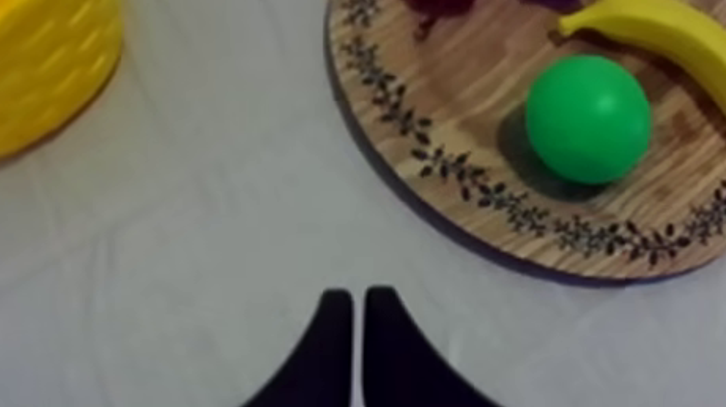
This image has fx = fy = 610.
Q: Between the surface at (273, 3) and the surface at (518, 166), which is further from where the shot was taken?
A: the surface at (273, 3)
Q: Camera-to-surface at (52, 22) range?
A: approx. 0.282 metres
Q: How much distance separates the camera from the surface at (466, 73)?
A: approx. 0.367 metres
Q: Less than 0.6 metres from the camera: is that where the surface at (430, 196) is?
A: yes
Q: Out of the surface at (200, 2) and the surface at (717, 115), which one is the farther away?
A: the surface at (200, 2)
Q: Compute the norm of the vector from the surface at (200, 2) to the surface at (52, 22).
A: approx. 0.141 metres
